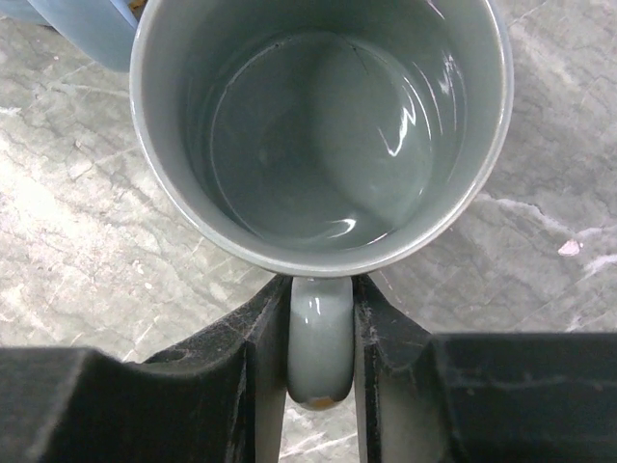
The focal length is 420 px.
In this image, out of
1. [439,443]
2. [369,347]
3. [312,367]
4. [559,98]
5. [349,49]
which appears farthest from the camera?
[559,98]

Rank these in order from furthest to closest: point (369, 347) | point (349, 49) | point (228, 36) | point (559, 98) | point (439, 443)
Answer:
1. point (559, 98)
2. point (349, 49)
3. point (228, 36)
4. point (369, 347)
5. point (439, 443)

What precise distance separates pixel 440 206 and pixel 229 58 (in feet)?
0.28

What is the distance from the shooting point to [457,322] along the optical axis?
189 mm

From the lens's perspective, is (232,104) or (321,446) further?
(321,446)

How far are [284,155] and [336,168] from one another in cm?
2.0

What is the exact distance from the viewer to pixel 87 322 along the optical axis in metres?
0.19

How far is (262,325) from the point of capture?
9.6 cm

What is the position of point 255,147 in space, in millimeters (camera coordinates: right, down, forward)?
(-18, -30, 150)

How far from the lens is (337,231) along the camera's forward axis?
0.15m

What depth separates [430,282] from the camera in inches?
7.43

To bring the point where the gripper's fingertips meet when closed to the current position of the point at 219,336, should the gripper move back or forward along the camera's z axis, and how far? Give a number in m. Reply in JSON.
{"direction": "back", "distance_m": 0.060}

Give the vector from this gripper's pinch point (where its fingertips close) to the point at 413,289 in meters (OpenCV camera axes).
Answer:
(0.043, 0.009, 0.040)

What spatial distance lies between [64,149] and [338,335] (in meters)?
0.16

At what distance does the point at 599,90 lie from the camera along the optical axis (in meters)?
0.18

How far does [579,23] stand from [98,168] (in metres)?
0.23

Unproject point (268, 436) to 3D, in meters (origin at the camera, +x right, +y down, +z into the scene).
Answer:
(-0.009, 0.049, 0.101)

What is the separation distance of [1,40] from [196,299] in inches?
5.59

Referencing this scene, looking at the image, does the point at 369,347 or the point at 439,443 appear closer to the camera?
the point at 439,443

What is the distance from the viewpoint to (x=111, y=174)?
0.19 m

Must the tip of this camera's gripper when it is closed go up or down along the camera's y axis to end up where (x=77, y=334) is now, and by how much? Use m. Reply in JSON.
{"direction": "down", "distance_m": 0.028}

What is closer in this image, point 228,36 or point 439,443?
point 439,443

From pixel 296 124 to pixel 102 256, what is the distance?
0.11 meters

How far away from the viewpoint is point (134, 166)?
191mm

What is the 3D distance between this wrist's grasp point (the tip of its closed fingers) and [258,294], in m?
0.03

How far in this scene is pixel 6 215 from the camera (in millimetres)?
193

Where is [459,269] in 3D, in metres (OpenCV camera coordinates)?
(0.070, 0.018, 0.188)
